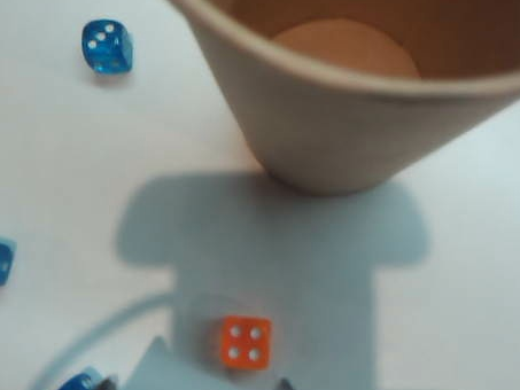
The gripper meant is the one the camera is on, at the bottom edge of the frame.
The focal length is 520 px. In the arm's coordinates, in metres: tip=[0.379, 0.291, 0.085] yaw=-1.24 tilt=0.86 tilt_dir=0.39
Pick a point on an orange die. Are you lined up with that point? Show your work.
Orange die: at (246, 341)
Going straight down, the gripper lands at: (220, 369)
Gap right in the picture ≈ 0.008 m
Gap up in the picture ≈ 0.007 m
Picture right, in the arm's axes = (cos(yaw), sin(yaw)) = (cos(-1.24), sin(-1.24)) = (0.325, -0.946)
Picture up, in the arm's axes = (-sin(yaw), cos(yaw)) = (0.946, 0.325)
Move = gap right · picture right + gap up · picture up = 0.008 · (0.325, -0.946) + 0.007 · (0.946, 0.325) = (0.009, -0.005) m
Goal = tip + move = (0.379, 0.291) + (0.009, -0.005) = (0.388, 0.286) m
Length of the move = √(0.009² + (-0.005)²) = 0.010 m
Lined up (within 0.02 m)? 0.010 < 0.02, so yes
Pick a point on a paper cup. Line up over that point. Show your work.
Paper cup: at (352, 53)
Going straight down, the gripper lands at: (220, 369)
Gap right in the picture ≈ 0.036 m
Gap up in the picture ≈ 0.086 m
Picture right, in the arm's axes = (cos(yaw), sin(yaw)) = (cos(-1.24), sin(-1.24)) = (0.325, -0.946)
Picture up, in the arm's axes = (-sin(yaw), cos(yaw)) = (0.946, 0.325)
Move = gap right · picture right + gap up · picture up = 0.036 · (0.325, -0.946) + 0.086 · (0.946, 0.325) = (0.093, -0.006) m
Goal = tip + move = (0.379, 0.291) + (0.093, -0.006) = (0.472, 0.285) m
Length of the move = √(0.093² + (-0.006)²) = 0.093 m
Lined up to begin with (within 0.02 m)? 0.093 ≥ 0.02, so no
